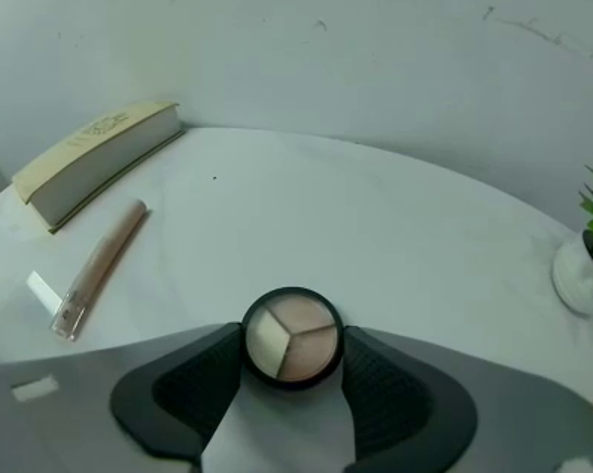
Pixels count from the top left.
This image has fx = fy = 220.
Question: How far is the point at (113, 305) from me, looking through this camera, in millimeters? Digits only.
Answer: 125

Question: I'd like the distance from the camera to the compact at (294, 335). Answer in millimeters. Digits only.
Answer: 101

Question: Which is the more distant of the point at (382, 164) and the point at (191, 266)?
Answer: point at (382, 164)

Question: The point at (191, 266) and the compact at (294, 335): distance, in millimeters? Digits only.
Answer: 87

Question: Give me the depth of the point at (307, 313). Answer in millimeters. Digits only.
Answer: 105

